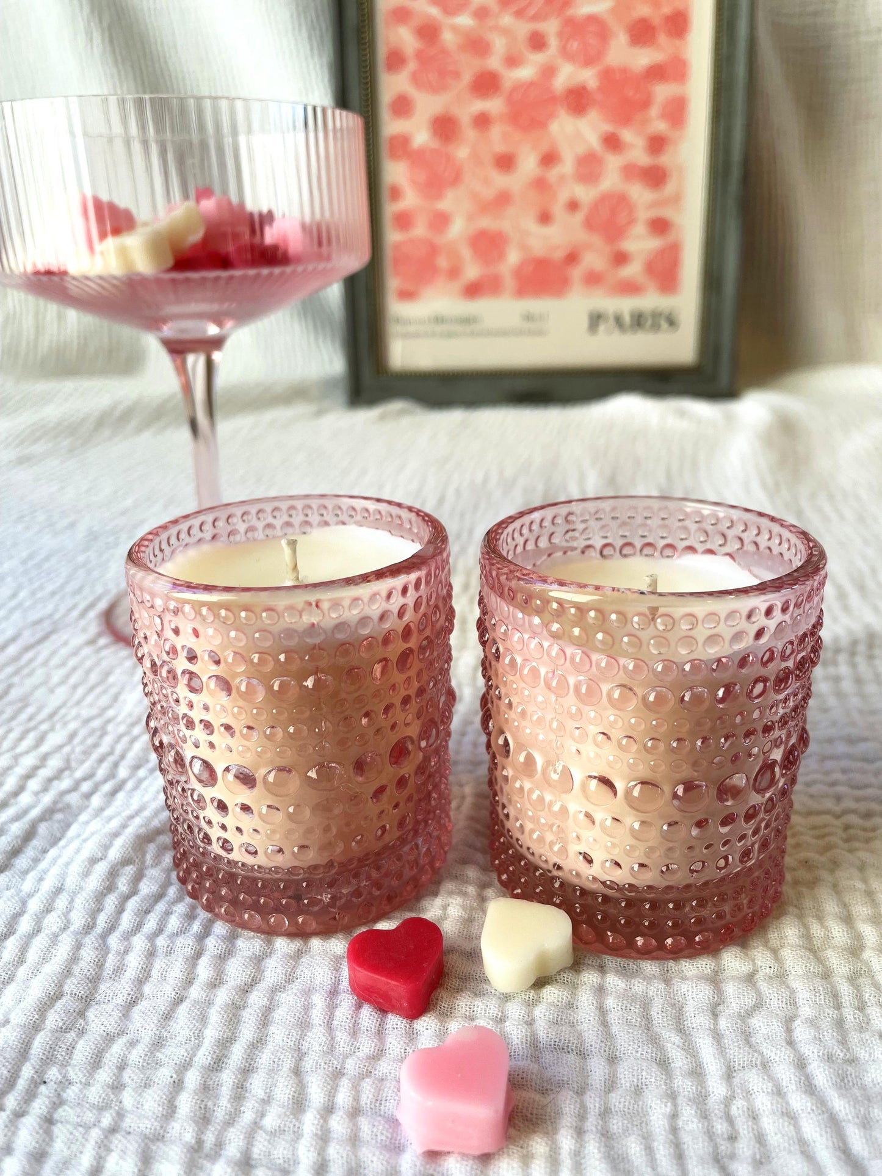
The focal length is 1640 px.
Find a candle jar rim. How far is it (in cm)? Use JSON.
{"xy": [747, 591], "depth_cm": 33.7}
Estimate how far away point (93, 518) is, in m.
0.663
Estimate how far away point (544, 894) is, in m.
0.372
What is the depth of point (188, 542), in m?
0.399
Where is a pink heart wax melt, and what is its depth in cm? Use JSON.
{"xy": [458, 1094], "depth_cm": 31.5}
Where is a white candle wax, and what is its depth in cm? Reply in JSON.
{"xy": [273, 561], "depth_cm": 39.4}
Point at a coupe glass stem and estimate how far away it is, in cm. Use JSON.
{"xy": [201, 418], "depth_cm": 57.3}
